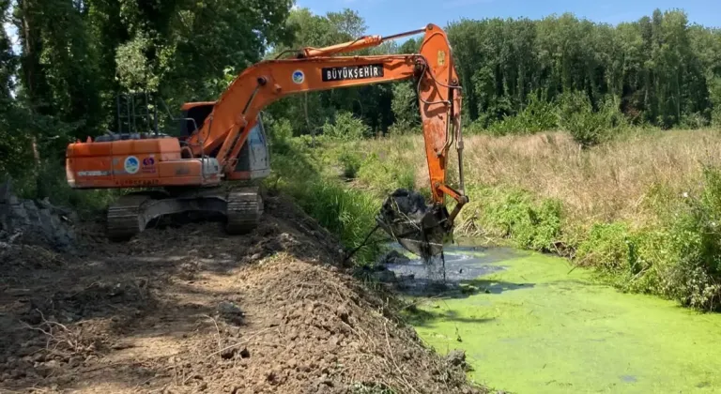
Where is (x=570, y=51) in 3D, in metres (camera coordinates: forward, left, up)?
(53.56, -16.33, 11.36)

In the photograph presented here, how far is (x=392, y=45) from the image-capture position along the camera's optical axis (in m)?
55.0

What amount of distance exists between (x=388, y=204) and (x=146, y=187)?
10.9 feet

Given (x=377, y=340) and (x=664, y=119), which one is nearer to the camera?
(x=377, y=340)

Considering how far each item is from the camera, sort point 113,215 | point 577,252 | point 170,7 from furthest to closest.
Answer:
point 170,7
point 577,252
point 113,215

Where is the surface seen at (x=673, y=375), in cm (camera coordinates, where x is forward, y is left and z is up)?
(617, -281, -160)

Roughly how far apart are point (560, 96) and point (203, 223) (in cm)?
2092

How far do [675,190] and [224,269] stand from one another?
750cm

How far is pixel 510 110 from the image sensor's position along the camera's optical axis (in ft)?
170

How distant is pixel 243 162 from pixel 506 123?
2035 cm

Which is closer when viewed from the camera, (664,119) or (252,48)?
(252,48)

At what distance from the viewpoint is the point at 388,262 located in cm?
1207

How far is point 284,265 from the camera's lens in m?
7.28

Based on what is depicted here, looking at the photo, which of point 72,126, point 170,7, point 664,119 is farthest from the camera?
point 664,119

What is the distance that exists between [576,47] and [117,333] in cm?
5367

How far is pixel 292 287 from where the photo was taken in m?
6.18

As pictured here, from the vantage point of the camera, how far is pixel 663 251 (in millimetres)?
9148

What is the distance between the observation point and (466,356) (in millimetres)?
6590

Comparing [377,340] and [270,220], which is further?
[270,220]

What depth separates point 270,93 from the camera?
32.8ft

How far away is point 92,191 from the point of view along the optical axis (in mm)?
12188

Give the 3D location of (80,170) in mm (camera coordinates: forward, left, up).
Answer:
(9383, 3821, 365)

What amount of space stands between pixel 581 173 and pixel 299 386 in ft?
38.8
